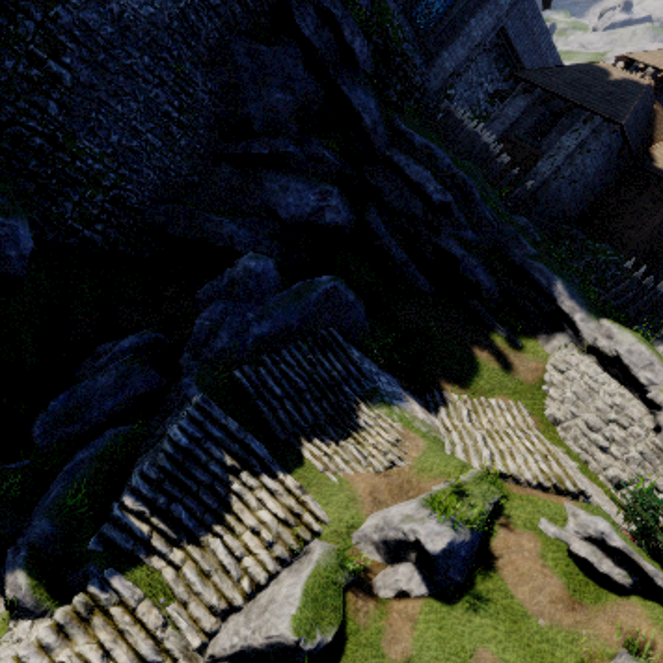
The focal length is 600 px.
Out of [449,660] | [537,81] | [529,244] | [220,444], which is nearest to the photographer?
[449,660]

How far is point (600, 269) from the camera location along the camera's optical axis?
26.8 m

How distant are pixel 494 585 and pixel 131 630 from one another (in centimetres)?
741

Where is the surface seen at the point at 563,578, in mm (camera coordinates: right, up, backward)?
(5019, -5378, -12950)

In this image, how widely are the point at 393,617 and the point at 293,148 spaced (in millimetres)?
14950

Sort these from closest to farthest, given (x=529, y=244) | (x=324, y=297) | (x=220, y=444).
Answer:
1. (x=220, y=444)
2. (x=324, y=297)
3. (x=529, y=244)

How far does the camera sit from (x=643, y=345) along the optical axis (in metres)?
20.3

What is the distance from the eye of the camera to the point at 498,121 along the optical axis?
99.0ft

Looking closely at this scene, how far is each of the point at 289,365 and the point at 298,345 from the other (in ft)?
2.65

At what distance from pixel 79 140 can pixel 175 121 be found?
316cm

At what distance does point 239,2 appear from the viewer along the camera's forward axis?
62.3 feet

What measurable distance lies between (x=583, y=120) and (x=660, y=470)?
1591 cm

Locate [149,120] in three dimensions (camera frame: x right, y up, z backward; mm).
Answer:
(-5915, 6829, -19362)

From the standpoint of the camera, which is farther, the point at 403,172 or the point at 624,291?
the point at 624,291

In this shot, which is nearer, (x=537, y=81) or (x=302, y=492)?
(x=302, y=492)

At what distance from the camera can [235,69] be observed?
19709mm

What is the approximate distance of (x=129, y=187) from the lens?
65.3ft

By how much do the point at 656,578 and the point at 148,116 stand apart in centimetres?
1874

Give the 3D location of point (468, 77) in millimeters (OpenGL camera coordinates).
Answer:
(9121, 16962, -40599)

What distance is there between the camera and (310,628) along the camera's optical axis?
9948mm

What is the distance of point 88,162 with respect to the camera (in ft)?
61.9

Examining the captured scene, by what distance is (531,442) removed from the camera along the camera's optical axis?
18.3 metres

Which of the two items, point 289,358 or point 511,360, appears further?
point 511,360
